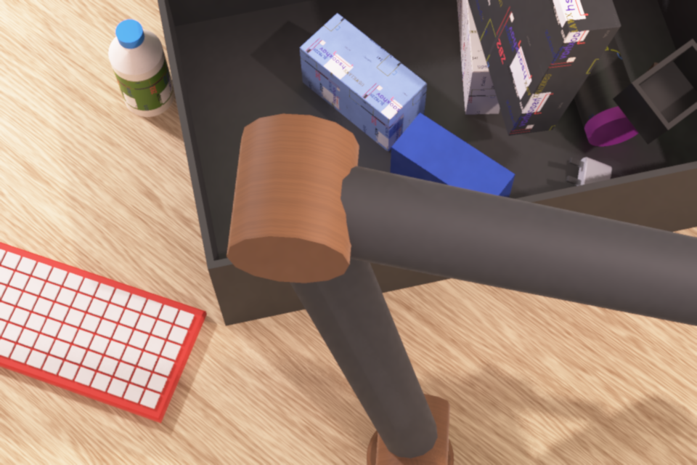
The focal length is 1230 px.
The direct distance between the bottle near (141,70) and the spot at (579,107) works out to fifty centimetres.
From where the picture was taken, the tray near (662,94) is about one hundred thirty-four centimetres away.
In terms of distance to the camera, between the bottle near (141,70) and the spot at (412,242) the larger belongs to the bottle near (141,70).
The actual distance between the tray near (662,94) and the box near (362,81) is close to thirty-three centimetres.
The camera sees the box near (362,81) at a depth of one hundred thirty-eight centimetres.
A straight line from the spot at (412,242) to the spot at (610,171) would be seventy-six centimetres long.
